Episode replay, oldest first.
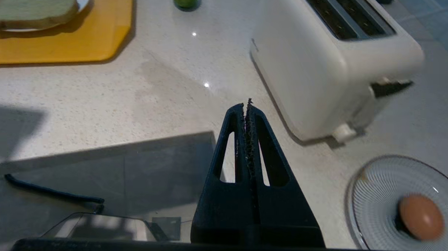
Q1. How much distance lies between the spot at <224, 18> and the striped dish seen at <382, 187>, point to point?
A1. roughly 44.0 centimeters

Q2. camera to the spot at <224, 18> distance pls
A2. About 52.7 centimeters.

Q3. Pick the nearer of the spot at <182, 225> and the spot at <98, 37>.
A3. The spot at <182, 225> is closer.

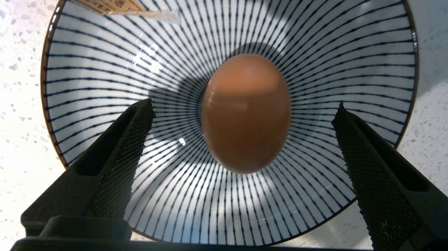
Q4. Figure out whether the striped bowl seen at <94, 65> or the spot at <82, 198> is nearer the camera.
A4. The spot at <82, 198> is nearer the lens.

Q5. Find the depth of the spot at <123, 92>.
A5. Depth: 13.0 centimeters.

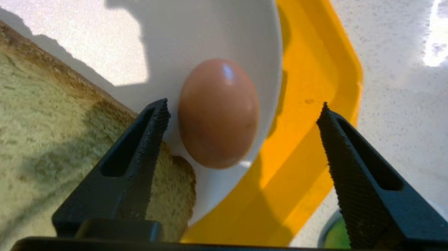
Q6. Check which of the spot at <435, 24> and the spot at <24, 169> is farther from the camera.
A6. It would be the spot at <435, 24>.

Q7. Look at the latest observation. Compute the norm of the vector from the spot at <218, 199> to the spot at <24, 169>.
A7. I get 10.7 centimeters.

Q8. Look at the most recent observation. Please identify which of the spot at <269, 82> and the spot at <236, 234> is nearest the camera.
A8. It looks like the spot at <269, 82> is nearer.

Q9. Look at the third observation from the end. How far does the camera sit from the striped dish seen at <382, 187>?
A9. Maybe 33.4 centimeters.

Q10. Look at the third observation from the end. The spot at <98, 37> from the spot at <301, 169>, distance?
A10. 43.8 centimeters

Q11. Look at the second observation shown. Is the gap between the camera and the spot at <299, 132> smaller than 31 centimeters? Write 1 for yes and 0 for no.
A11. 1

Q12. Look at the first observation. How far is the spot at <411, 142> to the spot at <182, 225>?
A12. Best guess: 39.1 centimeters.

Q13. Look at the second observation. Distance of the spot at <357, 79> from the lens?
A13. Maybe 13.3 centimeters.

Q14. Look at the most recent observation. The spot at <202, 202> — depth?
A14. Somewhere near 15.7 centimeters.

